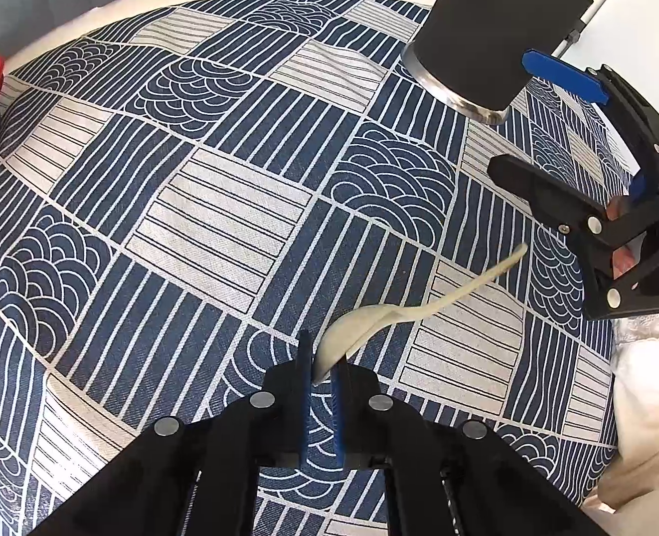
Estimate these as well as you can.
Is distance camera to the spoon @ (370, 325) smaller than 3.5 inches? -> no
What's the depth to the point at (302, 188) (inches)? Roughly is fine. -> ~6 inches
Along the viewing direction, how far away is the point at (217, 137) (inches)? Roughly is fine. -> ~6 inches
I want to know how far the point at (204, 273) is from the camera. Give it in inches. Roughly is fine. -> ~5 inches
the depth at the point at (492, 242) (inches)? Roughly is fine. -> ~7 inches
